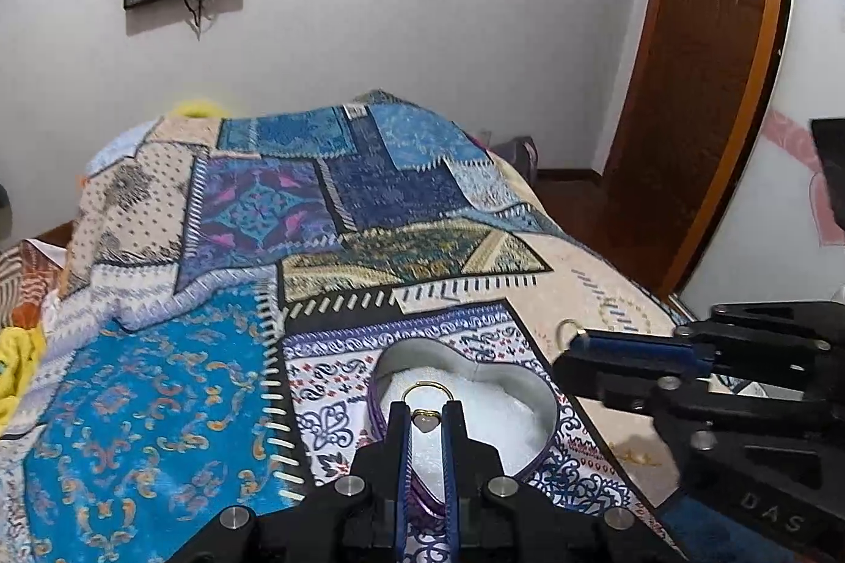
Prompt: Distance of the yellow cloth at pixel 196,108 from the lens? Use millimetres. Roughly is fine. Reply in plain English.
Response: I'd estimate 968 mm.

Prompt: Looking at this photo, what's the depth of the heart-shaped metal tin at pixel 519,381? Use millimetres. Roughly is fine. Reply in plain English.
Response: 207 mm or so.

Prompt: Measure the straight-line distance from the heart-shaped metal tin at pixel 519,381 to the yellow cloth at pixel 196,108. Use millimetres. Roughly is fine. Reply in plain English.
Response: About 1377 mm, straight-line.

